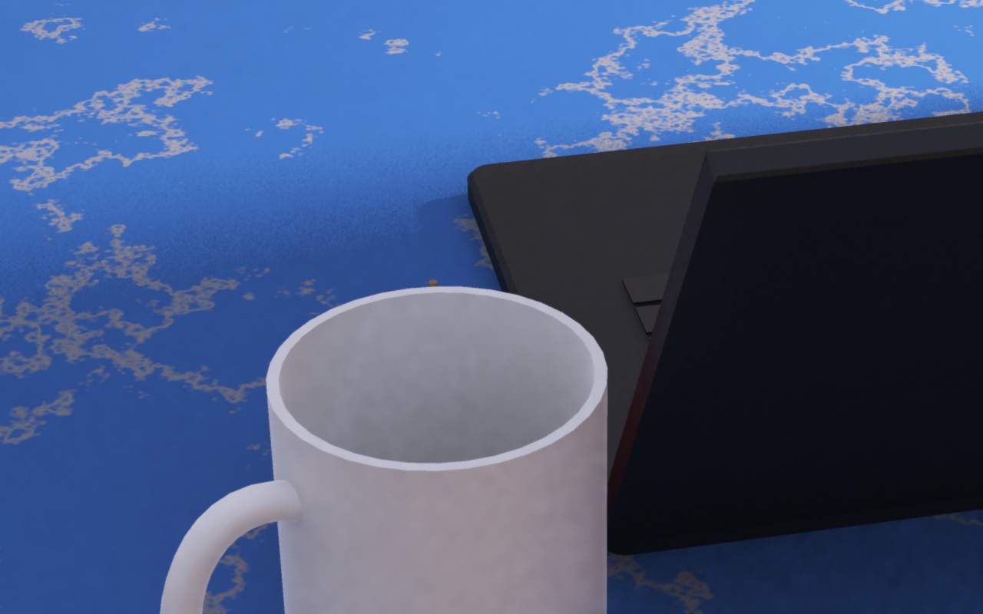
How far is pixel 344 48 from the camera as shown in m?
1.031

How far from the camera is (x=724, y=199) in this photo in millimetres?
549

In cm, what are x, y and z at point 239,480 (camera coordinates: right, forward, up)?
(-7.7, 76.9, -5.3)

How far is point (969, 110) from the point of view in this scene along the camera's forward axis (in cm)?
97.1

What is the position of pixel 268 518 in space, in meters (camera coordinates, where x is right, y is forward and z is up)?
(-0.053, 0.595, -0.050)

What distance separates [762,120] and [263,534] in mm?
313

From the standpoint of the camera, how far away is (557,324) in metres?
0.630

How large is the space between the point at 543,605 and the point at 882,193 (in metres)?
0.130

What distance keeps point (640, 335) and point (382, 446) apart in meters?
0.171

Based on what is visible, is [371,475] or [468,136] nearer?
[371,475]

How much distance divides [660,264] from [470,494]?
0.286m

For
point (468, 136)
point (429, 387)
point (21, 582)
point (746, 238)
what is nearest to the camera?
point (746, 238)

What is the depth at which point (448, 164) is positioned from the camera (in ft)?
3.091

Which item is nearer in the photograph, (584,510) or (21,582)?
(584,510)

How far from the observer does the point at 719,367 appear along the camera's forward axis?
62.8 centimetres

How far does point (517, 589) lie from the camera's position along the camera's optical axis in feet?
1.959

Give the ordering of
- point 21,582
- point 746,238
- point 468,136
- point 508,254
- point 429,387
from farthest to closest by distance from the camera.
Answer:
point 468,136
point 508,254
point 21,582
point 429,387
point 746,238

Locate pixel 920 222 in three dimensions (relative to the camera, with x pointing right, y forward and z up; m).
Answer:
(0.098, 0.575, 0.019)

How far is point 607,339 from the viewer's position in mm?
811

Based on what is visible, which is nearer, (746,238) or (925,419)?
(746,238)

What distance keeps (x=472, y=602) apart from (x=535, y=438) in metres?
0.072

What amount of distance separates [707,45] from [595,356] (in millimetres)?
433

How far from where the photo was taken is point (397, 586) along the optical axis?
1.944 ft
